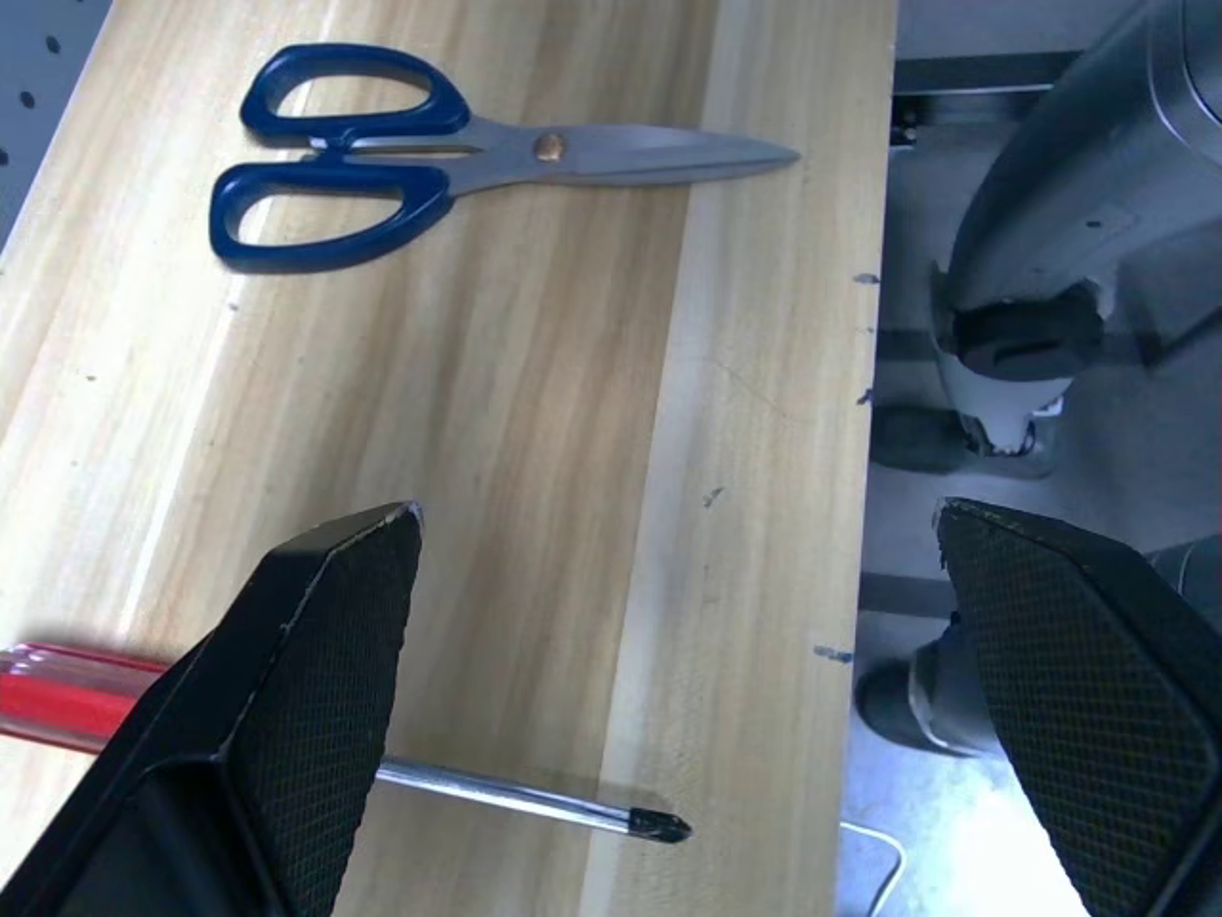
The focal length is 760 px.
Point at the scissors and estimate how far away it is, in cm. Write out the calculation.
Position in the image: (587, 153)
Opposite edges: (308, 158), (797, 158)
Apparent size = 797 - 308 = 489 px
True size: about 15.4 cm
Depth = focal length * true size / apparent size = 760 * 15.4 / 489 = 23.9 cm
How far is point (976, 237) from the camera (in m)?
0.424
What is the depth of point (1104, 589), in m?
0.071
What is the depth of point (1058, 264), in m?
0.388
